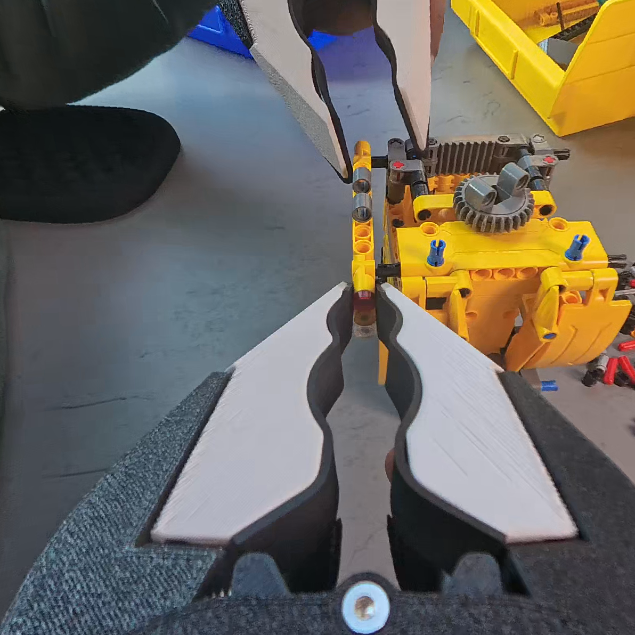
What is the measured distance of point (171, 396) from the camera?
9.50 inches

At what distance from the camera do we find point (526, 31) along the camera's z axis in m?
0.419

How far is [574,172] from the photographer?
0.307m

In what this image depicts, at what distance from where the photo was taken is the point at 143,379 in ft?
0.820

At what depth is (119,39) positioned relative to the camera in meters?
0.320

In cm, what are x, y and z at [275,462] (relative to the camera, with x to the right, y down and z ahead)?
(-0.7, 2.5, 7.5)

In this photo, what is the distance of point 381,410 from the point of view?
0.717 feet

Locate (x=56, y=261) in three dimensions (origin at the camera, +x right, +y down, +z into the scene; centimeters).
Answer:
(-17.2, -3.7, 31.6)

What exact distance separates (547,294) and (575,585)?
4.16 inches

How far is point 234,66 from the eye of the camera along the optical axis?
461mm

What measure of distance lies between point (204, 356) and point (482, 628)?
22.3 centimetres

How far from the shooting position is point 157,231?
32.2cm

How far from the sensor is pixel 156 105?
0.427 meters

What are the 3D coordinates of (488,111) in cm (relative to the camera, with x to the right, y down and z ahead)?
(15.3, -18.1, 36.6)
